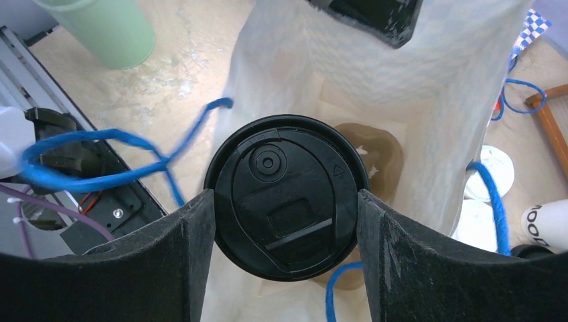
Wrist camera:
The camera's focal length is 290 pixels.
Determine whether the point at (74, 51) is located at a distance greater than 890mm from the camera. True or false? False.
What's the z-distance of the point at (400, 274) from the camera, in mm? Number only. 87
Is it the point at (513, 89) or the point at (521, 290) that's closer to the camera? point at (521, 290)
